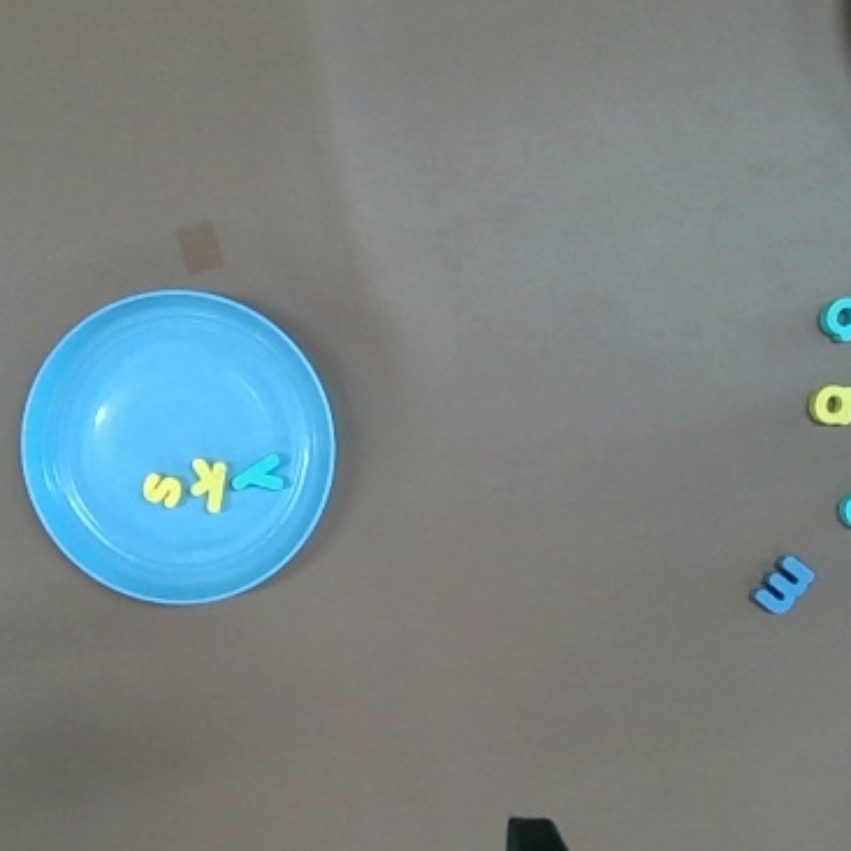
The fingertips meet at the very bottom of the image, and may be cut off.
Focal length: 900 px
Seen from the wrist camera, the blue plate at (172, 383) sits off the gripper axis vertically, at 0.100 meters up.
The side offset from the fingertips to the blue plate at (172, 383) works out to 0.074 meters left.
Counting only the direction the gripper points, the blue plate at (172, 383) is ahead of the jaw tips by 0.428 meters.
